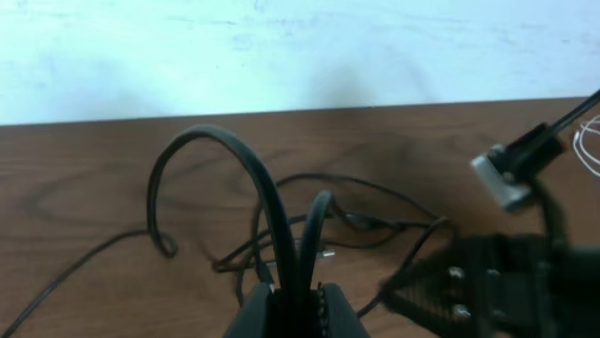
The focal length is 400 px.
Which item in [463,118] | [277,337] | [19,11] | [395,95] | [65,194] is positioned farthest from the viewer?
[463,118]

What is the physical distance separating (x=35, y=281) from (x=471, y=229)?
1.613ft

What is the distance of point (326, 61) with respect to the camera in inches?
19.58

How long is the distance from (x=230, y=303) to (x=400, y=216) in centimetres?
23.6

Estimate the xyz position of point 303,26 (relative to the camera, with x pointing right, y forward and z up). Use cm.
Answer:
(0.4, 44.2, 15.7)

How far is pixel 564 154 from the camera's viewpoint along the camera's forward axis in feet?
2.219

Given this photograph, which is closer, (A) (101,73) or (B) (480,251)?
(B) (480,251)

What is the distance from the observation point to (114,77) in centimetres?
42.3

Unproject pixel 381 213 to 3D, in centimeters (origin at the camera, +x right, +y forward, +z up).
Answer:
(10.2, 50.3, -5.5)

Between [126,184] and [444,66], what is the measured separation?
45.2cm

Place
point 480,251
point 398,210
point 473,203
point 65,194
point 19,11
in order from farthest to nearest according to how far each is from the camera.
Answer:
point 473,203, point 398,210, point 65,194, point 19,11, point 480,251

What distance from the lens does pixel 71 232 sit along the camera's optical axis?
38.8 centimetres

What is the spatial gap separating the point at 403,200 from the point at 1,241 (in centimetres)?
43.7

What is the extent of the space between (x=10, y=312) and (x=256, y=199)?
248 mm

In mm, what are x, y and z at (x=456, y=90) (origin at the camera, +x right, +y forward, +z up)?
(250, 643, 126)

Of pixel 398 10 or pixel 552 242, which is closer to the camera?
pixel 552 242

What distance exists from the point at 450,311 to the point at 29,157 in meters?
0.425

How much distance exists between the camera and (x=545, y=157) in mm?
254

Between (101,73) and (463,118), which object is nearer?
(101,73)

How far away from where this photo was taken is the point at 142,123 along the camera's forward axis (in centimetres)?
47.9

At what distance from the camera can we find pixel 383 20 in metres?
0.468

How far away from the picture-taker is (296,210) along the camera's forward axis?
18.56 inches

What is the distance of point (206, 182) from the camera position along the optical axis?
1.510 feet
